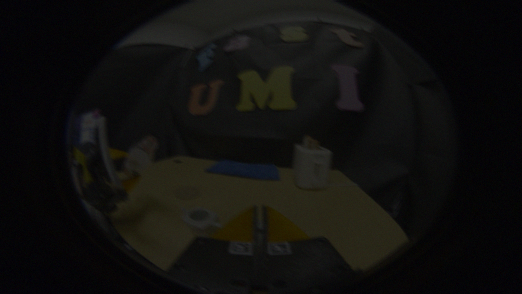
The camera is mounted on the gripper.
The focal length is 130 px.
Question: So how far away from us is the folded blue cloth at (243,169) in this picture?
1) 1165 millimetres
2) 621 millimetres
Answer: 2)

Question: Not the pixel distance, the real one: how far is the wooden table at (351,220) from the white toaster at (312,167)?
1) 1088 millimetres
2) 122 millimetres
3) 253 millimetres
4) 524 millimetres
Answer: 3)

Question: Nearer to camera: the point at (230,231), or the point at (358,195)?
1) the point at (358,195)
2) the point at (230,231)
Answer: 2)

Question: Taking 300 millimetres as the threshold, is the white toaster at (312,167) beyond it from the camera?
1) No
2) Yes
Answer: 2)

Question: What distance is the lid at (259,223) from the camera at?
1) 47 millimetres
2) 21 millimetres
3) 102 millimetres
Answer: 3)

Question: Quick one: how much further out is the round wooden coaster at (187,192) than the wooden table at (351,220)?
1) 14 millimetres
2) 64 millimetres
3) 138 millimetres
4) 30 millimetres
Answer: 3)

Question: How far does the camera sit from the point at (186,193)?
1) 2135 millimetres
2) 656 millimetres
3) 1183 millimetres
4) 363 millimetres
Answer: 4)

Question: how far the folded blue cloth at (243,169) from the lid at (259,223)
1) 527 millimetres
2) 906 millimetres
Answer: 1)

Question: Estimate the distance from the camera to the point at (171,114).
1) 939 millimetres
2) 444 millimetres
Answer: 1)

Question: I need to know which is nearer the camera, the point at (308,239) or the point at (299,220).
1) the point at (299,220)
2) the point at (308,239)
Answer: 2)

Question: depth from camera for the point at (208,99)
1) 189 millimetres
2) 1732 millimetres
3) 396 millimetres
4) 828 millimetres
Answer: 4)

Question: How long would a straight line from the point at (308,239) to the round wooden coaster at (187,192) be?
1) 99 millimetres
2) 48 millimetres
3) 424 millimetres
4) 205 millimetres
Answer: 3)

